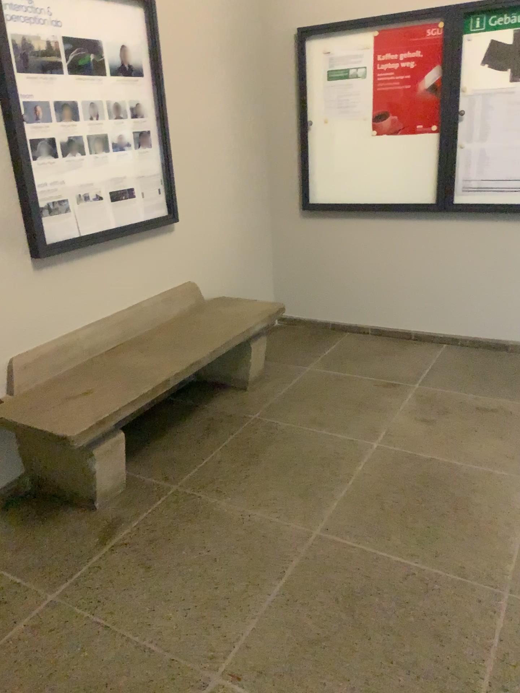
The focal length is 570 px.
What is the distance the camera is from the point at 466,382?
10.8 ft

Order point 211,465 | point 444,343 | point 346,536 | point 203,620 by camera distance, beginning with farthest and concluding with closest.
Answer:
1. point 444,343
2. point 211,465
3. point 346,536
4. point 203,620

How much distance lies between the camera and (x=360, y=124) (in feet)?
12.0

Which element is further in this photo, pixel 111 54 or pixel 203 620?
pixel 111 54

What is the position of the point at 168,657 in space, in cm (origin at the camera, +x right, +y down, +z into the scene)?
(-27, 95, 171)

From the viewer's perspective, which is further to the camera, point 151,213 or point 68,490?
point 151,213

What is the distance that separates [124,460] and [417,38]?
2859mm

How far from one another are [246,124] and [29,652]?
3.21 metres

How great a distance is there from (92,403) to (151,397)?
0.26m

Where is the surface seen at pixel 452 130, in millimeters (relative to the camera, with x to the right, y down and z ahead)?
(1124, -1215, 3336)

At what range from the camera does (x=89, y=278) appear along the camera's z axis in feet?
9.19

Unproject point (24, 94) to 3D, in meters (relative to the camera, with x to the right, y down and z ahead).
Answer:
(-0.94, -0.98, 2.29)

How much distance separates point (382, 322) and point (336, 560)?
2283 mm

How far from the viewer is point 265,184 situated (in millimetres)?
4133

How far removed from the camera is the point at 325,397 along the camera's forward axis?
3223 millimetres

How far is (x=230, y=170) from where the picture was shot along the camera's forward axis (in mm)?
3738

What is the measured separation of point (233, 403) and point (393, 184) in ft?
5.72

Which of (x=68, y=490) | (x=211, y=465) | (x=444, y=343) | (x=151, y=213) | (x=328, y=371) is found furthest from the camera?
(x=444, y=343)

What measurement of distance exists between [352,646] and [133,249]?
84.1 inches

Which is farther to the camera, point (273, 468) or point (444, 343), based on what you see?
point (444, 343)

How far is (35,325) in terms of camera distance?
2.55m

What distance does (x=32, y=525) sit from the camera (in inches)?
92.5

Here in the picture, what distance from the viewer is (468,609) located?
70.9 inches
